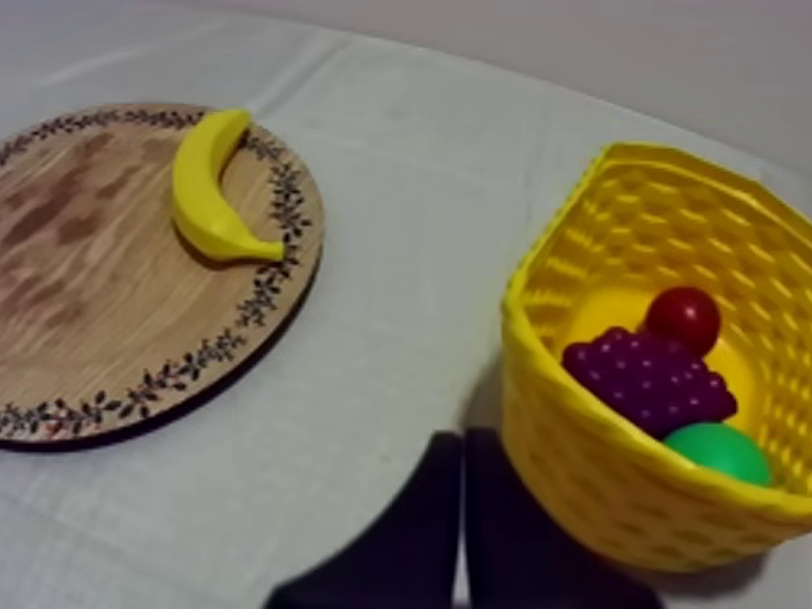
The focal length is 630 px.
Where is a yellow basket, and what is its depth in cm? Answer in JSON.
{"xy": [606, 472], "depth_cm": 22.2}
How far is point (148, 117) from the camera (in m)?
0.419
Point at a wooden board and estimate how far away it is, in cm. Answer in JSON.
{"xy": [54, 276], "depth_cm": 30.9}
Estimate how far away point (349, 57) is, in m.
0.554
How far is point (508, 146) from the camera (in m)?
0.501
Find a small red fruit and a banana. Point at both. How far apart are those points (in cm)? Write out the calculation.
Small red fruit: at (683, 319), depth ≈ 35.2 cm
Banana: at (214, 183), depth ≈ 35.3 cm
Difference across the image ≈ 29.1 cm
Depth difference = 35.3 - 35.2 = 0.1 cm
Total distance = √(difference across the image² + depth difference²) = √(29.1² + 0.1²) = 29.1 cm
